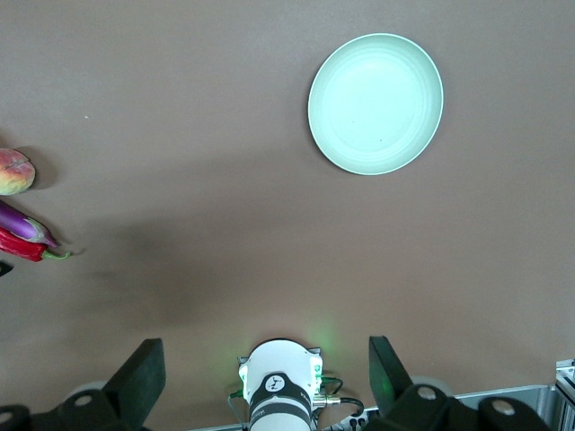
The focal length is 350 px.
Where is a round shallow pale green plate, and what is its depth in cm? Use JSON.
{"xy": [375, 94], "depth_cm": 57.6}
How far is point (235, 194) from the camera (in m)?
0.640
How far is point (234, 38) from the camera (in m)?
0.548
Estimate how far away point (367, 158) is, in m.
0.609
